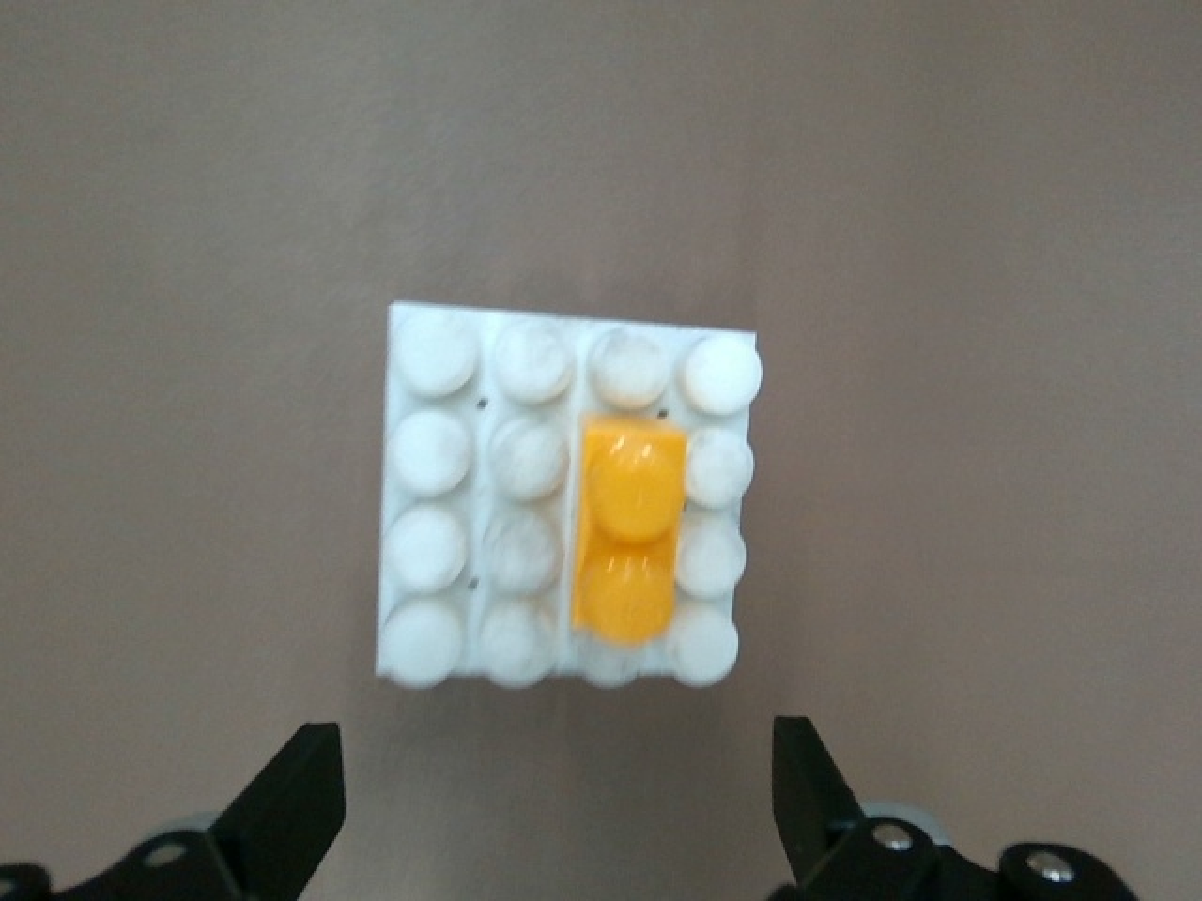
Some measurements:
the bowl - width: No bowl in view.
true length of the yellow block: 0.067 m.
